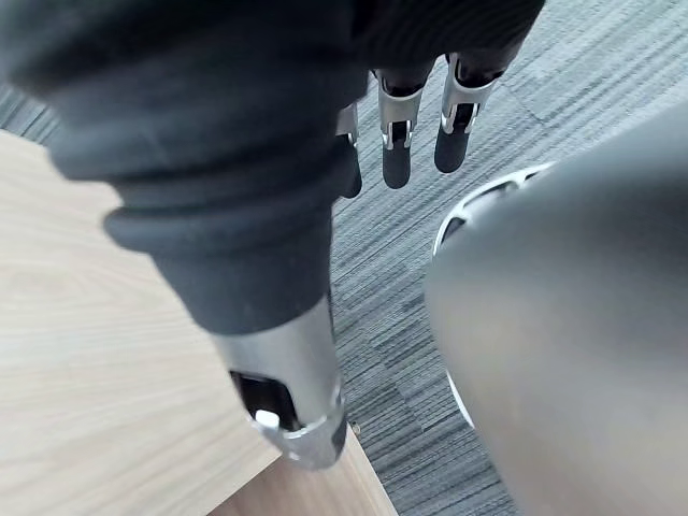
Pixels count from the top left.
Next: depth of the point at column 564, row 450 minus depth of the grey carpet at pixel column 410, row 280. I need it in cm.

-51.7

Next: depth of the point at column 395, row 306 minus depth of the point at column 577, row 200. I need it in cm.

52.8

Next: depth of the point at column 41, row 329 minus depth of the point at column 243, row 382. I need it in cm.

19.3

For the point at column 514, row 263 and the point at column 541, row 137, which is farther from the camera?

point at column 541, row 137

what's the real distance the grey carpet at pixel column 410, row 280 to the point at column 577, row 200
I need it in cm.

53.0

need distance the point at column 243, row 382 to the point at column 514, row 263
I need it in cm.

7.1

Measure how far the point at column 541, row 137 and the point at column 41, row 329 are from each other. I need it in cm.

72.2

